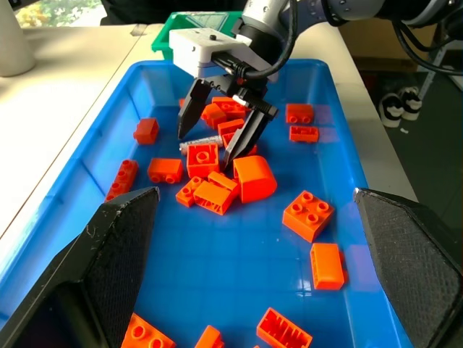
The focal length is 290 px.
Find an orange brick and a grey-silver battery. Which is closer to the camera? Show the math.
Orange brick: at (307, 215), depth ≈ 22.2 cm
Grey-silver battery: at (215, 139), depth ≈ 30.0 cm
Depths: 22.2 < 30.0
Closer: orange brick
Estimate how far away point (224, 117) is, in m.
0.325
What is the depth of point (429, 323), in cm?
6.1
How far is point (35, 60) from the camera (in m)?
0.494
